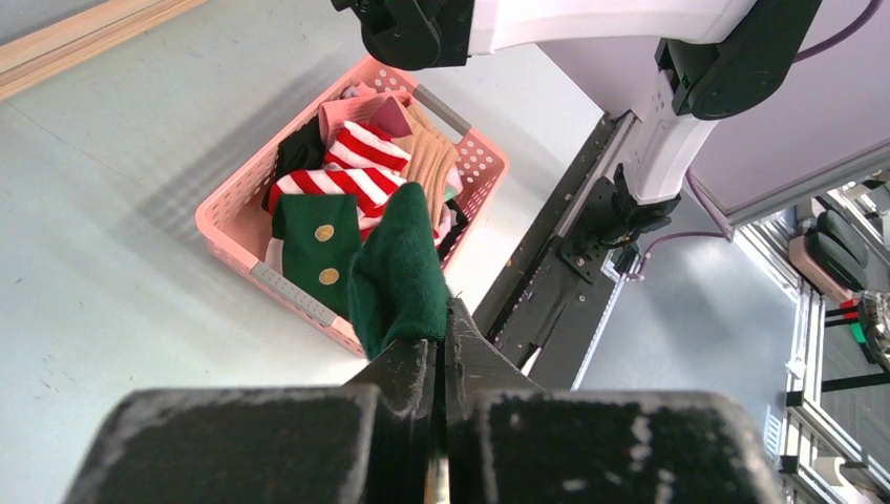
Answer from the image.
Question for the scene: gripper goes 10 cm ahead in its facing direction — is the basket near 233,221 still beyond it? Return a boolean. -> True
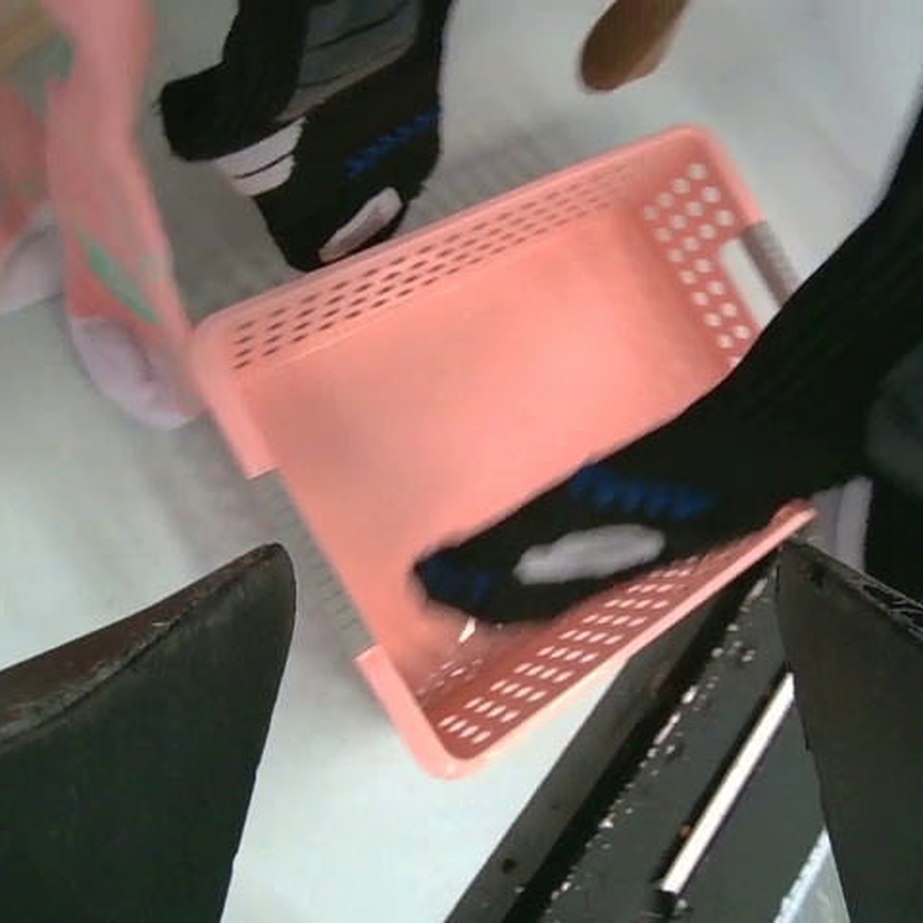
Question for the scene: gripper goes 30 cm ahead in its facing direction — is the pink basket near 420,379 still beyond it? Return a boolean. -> False
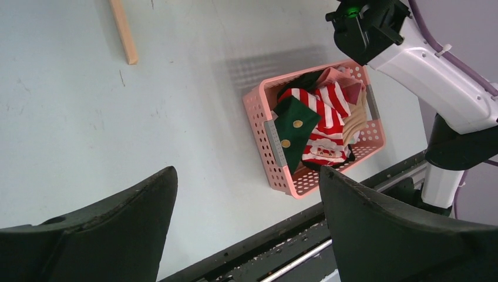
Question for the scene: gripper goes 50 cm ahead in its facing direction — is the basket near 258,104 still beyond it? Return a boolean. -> False
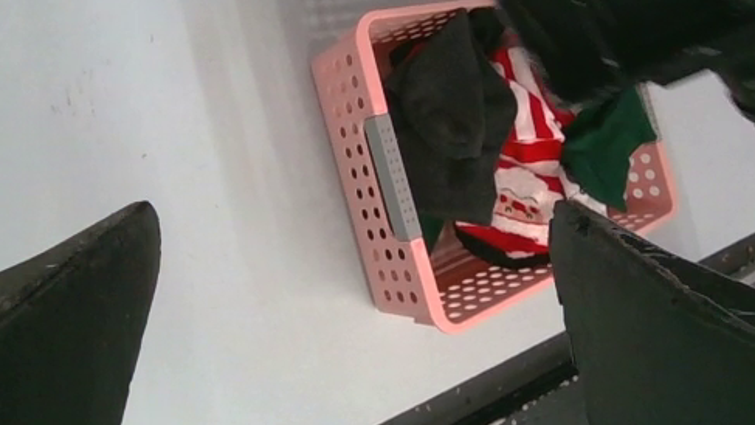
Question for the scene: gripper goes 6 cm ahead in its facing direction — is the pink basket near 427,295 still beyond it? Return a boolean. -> True
